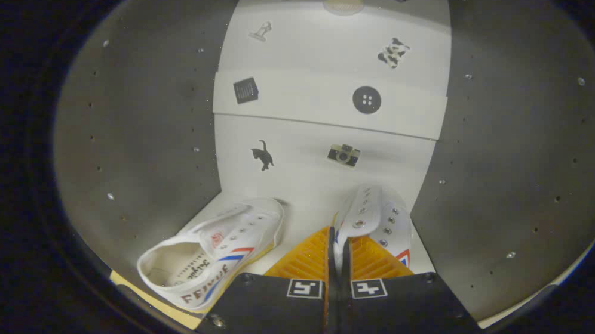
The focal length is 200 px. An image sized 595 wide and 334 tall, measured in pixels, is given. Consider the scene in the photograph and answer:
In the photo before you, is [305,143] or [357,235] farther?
[305,143]

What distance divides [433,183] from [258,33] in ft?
1.182

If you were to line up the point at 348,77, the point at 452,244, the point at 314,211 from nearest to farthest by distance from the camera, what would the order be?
1. the point at 452,244
2. the point at 348,77
3. the point at 314,211

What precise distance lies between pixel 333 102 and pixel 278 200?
0.648 ft

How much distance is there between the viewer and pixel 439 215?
19.4cm

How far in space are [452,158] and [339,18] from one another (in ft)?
0.888

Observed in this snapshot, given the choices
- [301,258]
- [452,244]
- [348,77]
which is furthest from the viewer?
[348,77]

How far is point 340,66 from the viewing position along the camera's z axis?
0.222 m

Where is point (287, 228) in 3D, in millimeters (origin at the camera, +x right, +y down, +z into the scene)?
(-17, 104, 275)

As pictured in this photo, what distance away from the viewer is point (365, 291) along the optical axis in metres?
0.062

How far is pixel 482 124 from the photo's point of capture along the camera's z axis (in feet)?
0.419

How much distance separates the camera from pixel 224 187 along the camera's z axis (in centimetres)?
34.5

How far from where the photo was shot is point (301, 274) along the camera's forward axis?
8.9 centimetres

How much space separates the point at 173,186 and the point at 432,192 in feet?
1.160

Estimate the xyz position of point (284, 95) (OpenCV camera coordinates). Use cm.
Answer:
(-2.1, -11.2, 25.3)

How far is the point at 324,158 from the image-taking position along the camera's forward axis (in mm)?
278

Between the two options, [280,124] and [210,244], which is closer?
[210,244]

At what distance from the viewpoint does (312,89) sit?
24.3cm

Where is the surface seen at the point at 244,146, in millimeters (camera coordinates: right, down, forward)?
(-84, -36, 299)

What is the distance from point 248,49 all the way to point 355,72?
16.4 centimetres

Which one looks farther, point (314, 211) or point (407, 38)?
point (314, 211)

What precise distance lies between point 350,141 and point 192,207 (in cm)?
26.3

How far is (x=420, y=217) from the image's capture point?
9.58 inches
